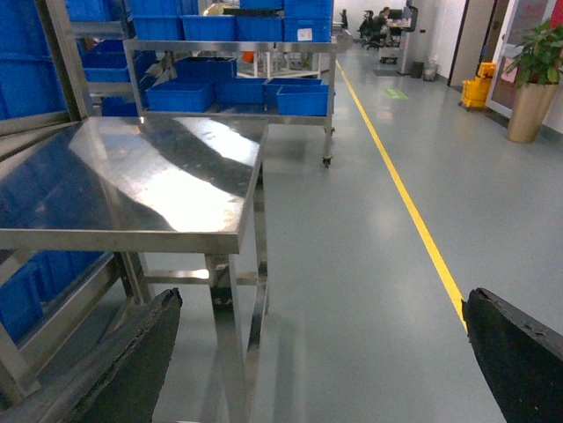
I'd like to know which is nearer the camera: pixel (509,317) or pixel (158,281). Pixel (509,317) sits closer.
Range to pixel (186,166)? About 73.6 centimetres from the camera.
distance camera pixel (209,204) Roughly 59.1 centimetres from the viewpoint.
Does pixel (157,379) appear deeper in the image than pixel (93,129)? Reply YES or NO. NO.
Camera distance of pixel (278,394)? The depth is 113.1 centimetres.
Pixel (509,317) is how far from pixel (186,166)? About 71.5 centimetres.
